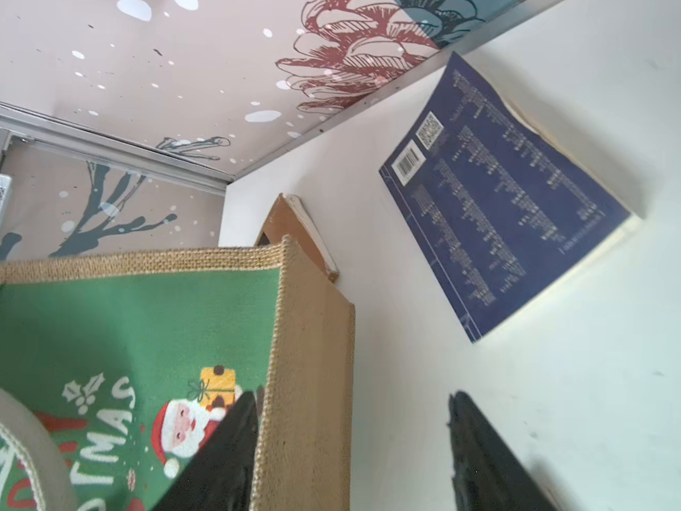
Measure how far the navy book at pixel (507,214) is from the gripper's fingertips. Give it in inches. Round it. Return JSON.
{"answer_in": 8}
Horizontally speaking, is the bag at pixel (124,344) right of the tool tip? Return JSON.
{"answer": false}
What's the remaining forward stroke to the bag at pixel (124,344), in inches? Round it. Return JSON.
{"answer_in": 4}
